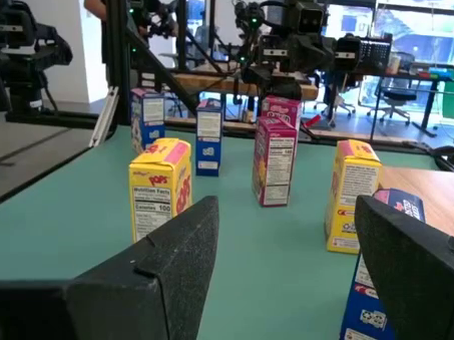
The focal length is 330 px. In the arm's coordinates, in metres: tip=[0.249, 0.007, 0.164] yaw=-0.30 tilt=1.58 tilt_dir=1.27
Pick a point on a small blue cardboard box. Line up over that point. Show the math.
Small blue cardboard box: pixel (365, 323)
Going straight down, the gripper lands: below the picture
Gap right in the picture ≈ 0.080 m
Gap up in the picture ≈ 0.095 m
Picture right, in the arm's axes = (cos(yaw), sin(yaw)) = (cos(-0.30), sin(-0.30)) = (0.955, -0.296)
Picture up, in the arm's axes = (-sin(yaw), cos(yaw)) = (0.296, 0.955)
Move = gap right · picture right + gap up · picture up = 0.080 · (0.955, -0.296) + 0.095 · (0.296, 0.955) = (0.105, 0.067) m
Goal = tip + move = (0.249, 0.007) + (0.105, 0.067) = (0.354, 0.074) m
Distance to move = √(0.105² + 0.067²) = 0.125 m
Lined up already (within 0.02 m)? 0.125 ≥ 0.02, so no
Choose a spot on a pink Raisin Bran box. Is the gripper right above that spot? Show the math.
Pink Raisin Bran box: pixel (277, 133)
Going straight down, the gripper lands: below the picture
Gap right in the picture ≈ 0.011 m
Gap up in the picture ≈ 0.334 m
Picture right, in the arm's axes = (cos(yaw), sin(yaw)) = (cos(-0.30), sin(-0.30)) = (0.955, -0.296)
Picture up, in the arm's axes = (-sin(yaw), cos(yaw)) = (0.296, 0.955)
Move = gap right · picture right + gap up · picture up = 0.011 · (0.955, -0.296) + 0.334 · (0.296, 0.955) = (0.109, 0.316) m
Goal = tip + move = (0.249, 0.007) + (0.109, 0.316) = (0.358, 0.323) m
Distance to move = √(0.109² + 0.316²) = 0.334 m
Lined up (within 0.02 m)? 0.334 ≥ 0.02, so no
